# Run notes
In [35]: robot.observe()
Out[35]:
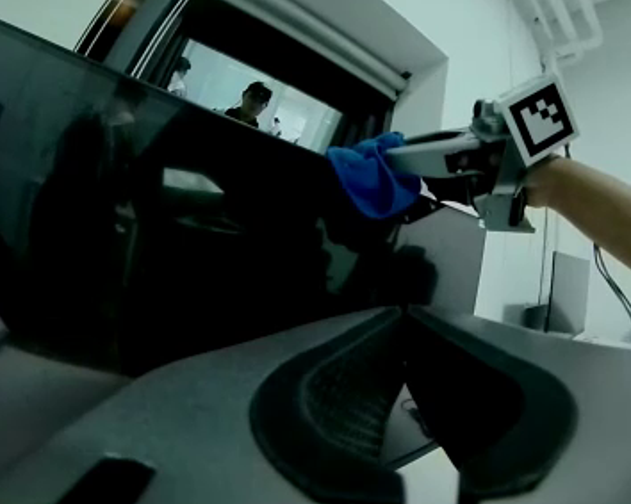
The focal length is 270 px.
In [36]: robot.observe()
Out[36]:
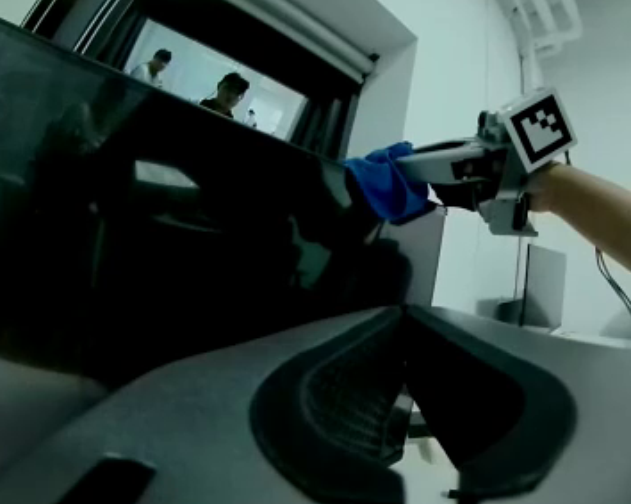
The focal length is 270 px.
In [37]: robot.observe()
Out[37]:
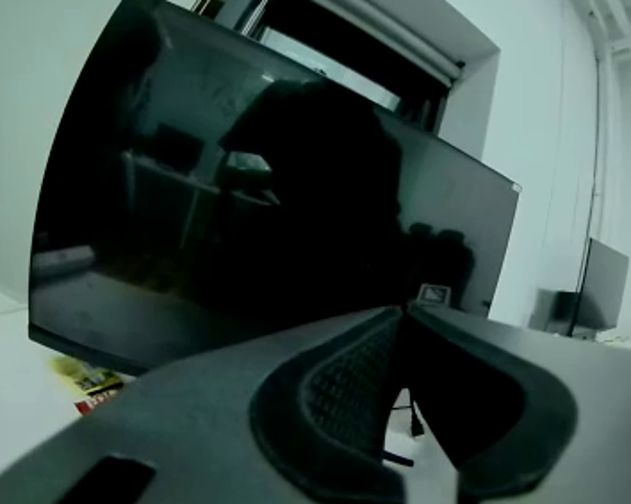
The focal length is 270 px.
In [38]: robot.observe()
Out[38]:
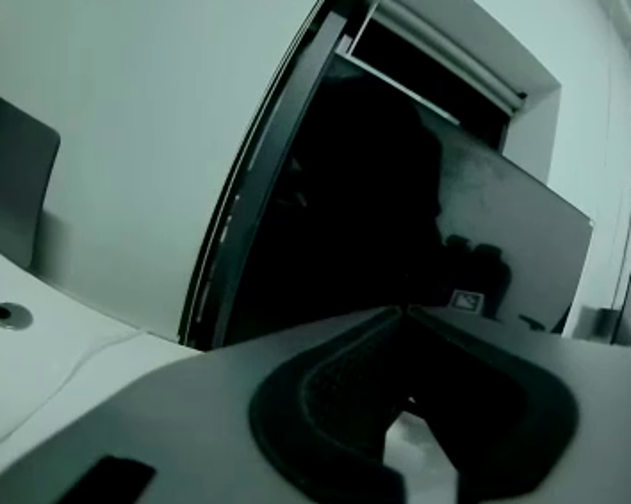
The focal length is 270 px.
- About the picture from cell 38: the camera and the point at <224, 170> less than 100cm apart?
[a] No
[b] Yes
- b
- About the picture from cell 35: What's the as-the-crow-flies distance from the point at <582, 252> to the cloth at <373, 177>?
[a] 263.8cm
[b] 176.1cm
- b
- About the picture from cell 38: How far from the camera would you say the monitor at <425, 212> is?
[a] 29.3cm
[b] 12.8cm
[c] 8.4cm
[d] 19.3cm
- a
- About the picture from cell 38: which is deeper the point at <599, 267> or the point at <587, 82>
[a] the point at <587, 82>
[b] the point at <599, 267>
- b
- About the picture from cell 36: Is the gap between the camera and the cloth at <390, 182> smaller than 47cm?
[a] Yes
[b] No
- a
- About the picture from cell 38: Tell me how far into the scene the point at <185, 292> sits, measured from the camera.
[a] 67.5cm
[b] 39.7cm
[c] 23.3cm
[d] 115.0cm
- a
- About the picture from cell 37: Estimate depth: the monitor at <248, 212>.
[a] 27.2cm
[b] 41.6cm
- a
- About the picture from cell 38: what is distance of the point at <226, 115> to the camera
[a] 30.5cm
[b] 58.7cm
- b
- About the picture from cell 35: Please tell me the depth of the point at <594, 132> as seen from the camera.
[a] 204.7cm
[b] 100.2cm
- b
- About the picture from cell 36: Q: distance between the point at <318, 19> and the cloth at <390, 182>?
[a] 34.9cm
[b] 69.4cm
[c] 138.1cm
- b
